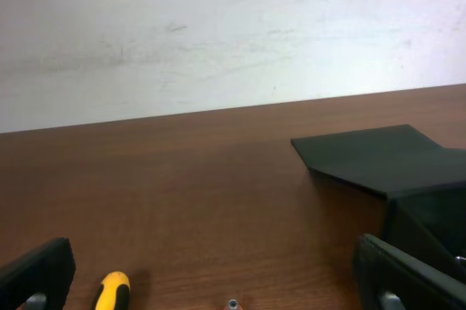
Seen from the gripper's frame, the fingertips reach the yellow-handled screwdriver @ [116, 287] by moving 3.2 inches to the left, 5.5 inches down and 3.8 inches forward.
